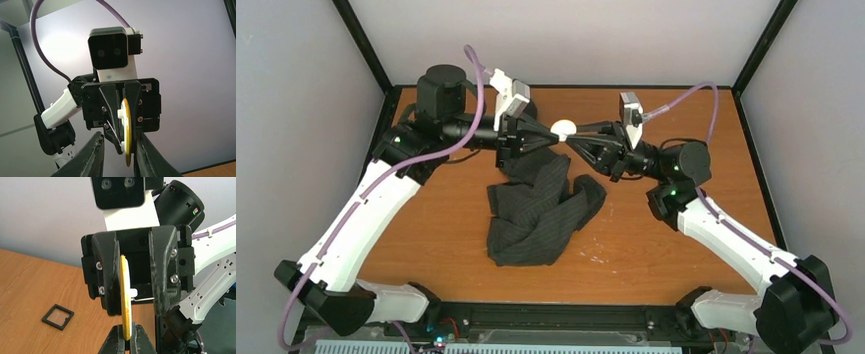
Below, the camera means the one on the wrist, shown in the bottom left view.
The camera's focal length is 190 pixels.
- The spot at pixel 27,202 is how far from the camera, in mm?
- 721 mm
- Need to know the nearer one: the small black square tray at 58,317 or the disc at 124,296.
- the disc
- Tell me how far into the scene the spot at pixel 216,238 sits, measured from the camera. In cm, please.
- 33.2 cm
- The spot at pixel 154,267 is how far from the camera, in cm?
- 10.8 cm
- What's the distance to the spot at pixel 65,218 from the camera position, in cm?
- 74.0 cm
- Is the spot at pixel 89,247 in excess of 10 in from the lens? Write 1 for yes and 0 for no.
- 0
